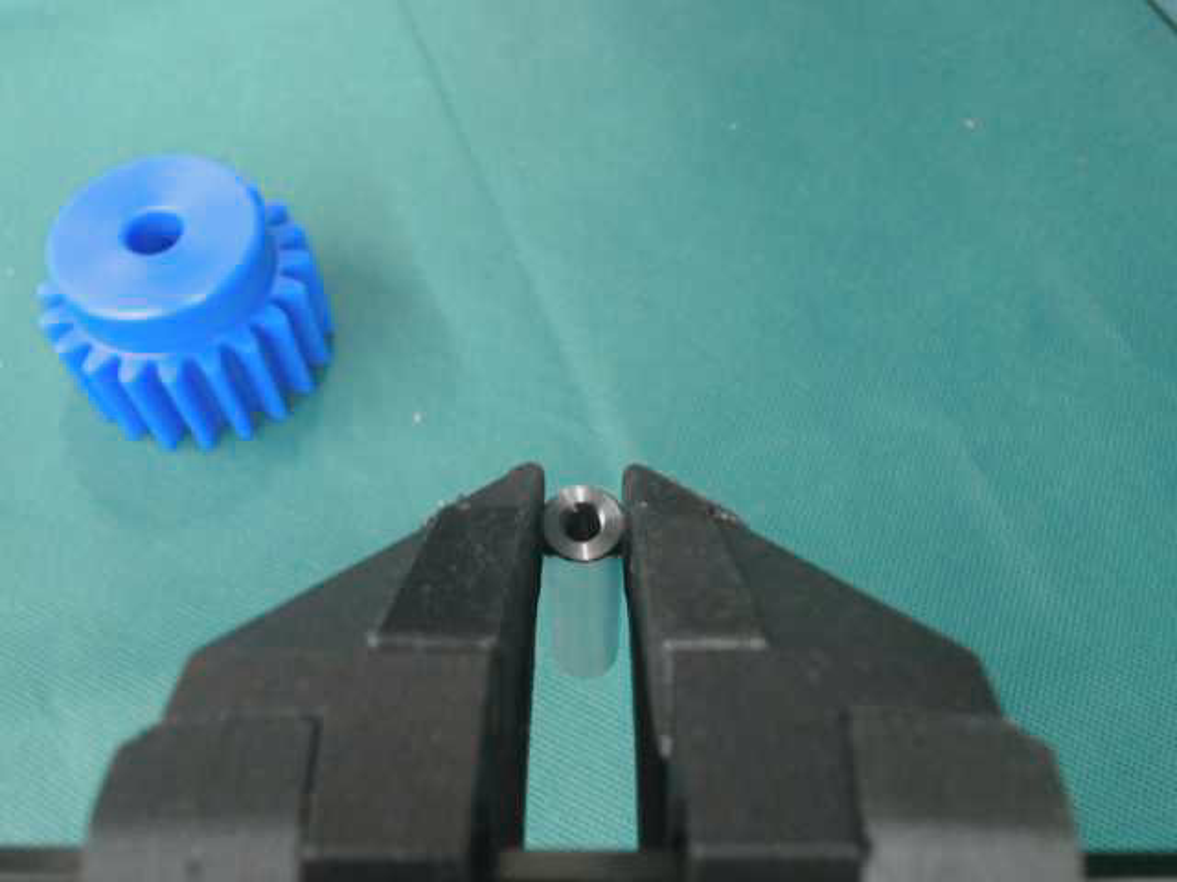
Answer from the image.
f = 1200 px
### Does the gear measure wider than 3 cm across? True or false?
true

### The shaft at pixel (x=585, y=520) from the gear at pixel (x=186, y=304), distance (cm)?
roughly 15.1 cm

